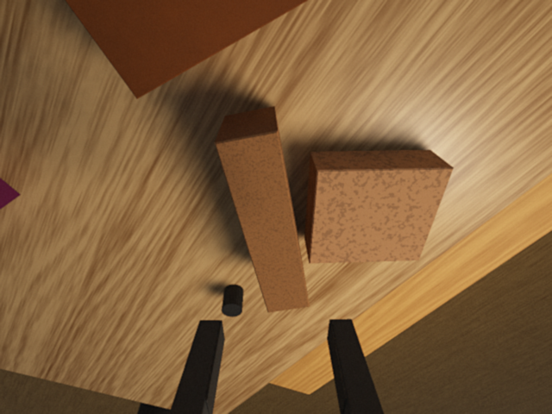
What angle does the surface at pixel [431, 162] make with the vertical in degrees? 0
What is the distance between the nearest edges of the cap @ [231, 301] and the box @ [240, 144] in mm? 35
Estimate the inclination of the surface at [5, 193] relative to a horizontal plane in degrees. 90
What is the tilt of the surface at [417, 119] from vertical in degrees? 90
